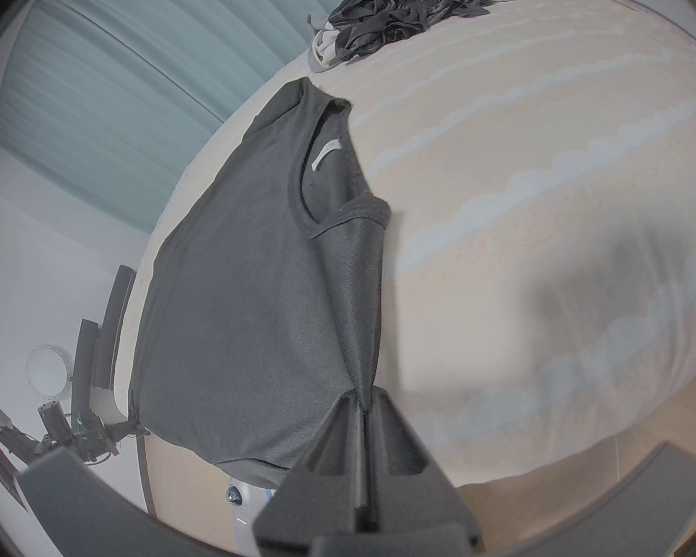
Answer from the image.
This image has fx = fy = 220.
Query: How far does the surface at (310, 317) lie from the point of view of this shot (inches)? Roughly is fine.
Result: In this image, the depth of the surface at (310, 317) is roughly 4 inches.
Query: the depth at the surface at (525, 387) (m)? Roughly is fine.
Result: The surface at (525, 387) appears at a camera distance of 0.06 meters.
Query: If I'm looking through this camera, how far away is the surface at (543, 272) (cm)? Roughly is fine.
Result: The surface at (543, 272) is at a depth of 7 centimeters.
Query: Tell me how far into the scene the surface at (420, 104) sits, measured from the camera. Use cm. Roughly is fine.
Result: The camera is separated from the surface at (420, 104) by 14 centimeters.
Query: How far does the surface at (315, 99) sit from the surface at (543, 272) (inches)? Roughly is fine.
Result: The distance separating the surface at (543, 272) and the surface at (315, 99) is roughly 11 inches.
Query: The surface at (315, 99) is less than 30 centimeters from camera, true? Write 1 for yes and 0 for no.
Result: 1
